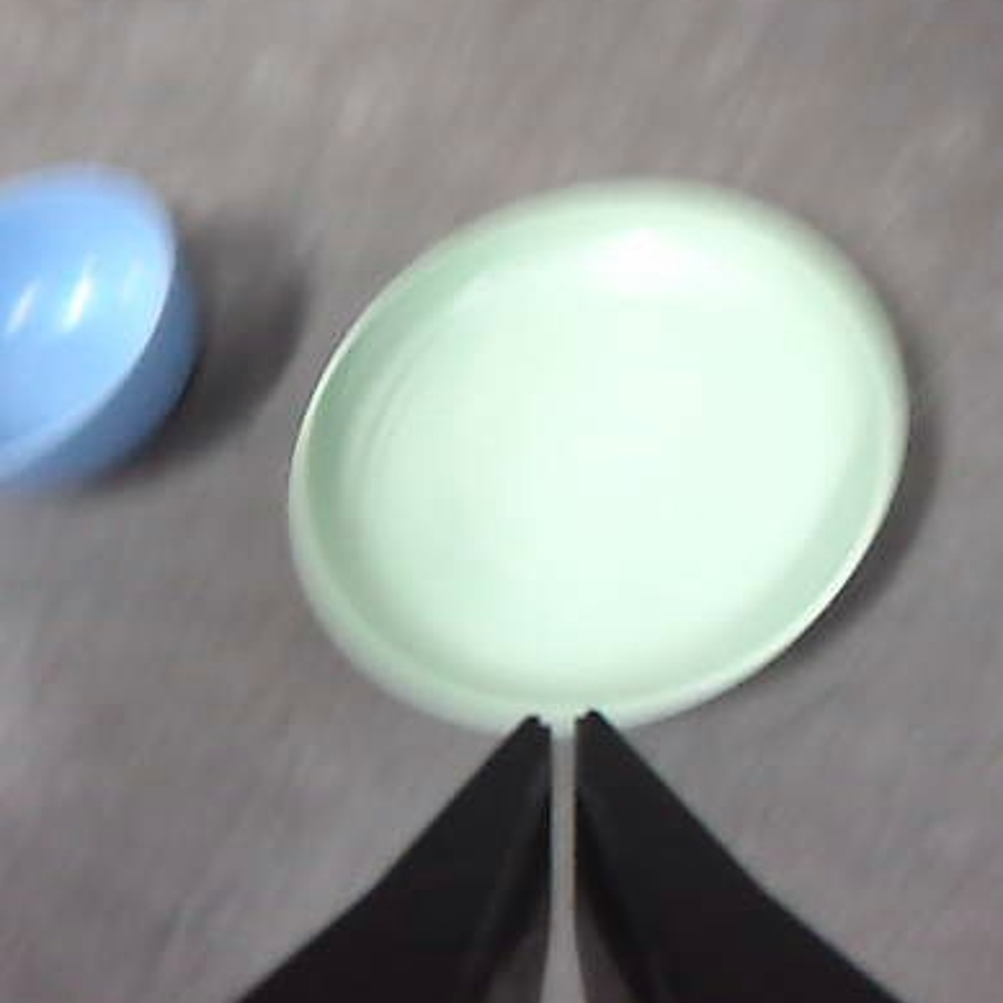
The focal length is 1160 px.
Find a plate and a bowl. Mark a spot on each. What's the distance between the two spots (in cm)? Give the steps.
Plate: pixel (604, 447), depth ≈ 39.6 cm
Bowl: pixel (24, 331), depth ≈ 47.8 cm
Difference in the image plane ≈ 23.9 cm
Depth difference = 47.8 − 39.6 = 8.2 cm
Straight-line distance = √(difference in the image plane² + depth difference²) = √(23.9² + 8.2²) = 25.3 cm
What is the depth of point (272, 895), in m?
0.354
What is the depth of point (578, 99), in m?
0.484
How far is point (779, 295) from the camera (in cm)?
39.5
